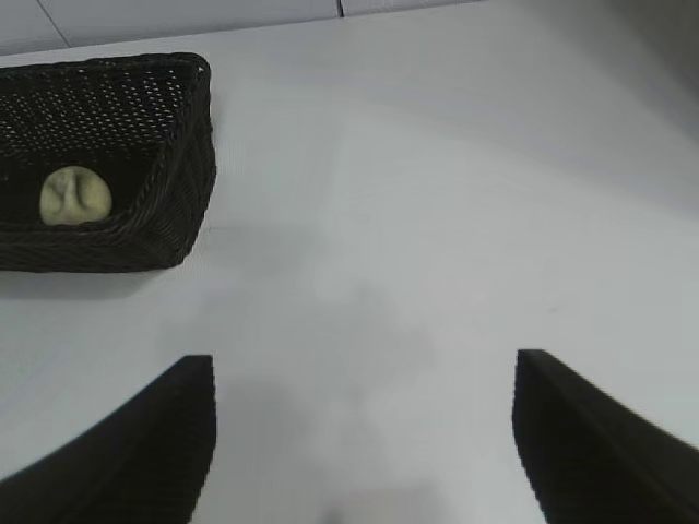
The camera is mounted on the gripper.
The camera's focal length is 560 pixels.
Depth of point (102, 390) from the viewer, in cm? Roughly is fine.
roughly 40 cm
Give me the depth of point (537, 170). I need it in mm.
roughly 485 mm
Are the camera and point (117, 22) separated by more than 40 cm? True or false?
true
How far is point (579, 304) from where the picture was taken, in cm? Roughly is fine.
roughly 39 cm
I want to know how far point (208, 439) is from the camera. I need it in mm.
roughly 116 mm
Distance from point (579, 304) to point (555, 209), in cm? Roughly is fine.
roughly 9 cm
